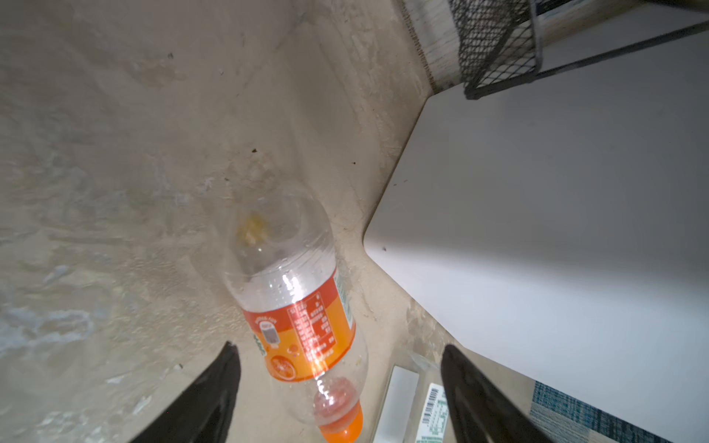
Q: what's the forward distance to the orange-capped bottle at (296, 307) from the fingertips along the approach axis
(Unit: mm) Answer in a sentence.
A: The orange-capped bottle at (296, 307) lies ahead of the gripper tips, along the gripper axis, by 25 mm.
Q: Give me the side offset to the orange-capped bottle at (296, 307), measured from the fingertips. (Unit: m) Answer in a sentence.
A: The left/right gap between the gripper fingers and the orange-capped bottle at (296, 307) measures 0.02 m left.
